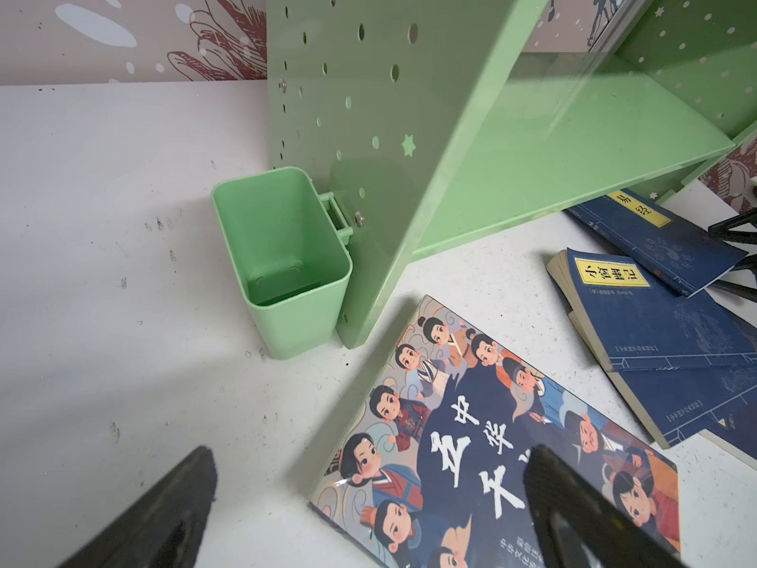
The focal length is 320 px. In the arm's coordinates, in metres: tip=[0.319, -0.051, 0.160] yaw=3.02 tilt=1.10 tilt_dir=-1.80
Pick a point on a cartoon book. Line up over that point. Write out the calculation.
Cartoon book: at (420, 486)
Where the gripper would land: (325, 494)
Offset right in the image ≈ 0.062 m
Offset up in the image ≈ 0.005 m
Image right, in the arm's axes = (cos(yaw), sin(yaw)) = (cos(3.02), sin(3.02)) = (-0.993, 0.121)
Image up, in the arm's axes = (-sin(yaw), cos(yaw)) = (-0.121, -0.993)
Move = offset right × image right + offset up × image up = 0.062 × (-0.993, 0.121) + 0.005 × (-0.121, -0.993) = (-0.062, 0.003) m
Target = tip + move = (0.319, -0.051) + (-0.062, 0.003) = (0.257, -0.048) m
Length of the move = √((-0.062)² + 0.003²) = 0.062 m
Lined up already (within 0.02 m)? 0.062 ≥ 0.02, so no
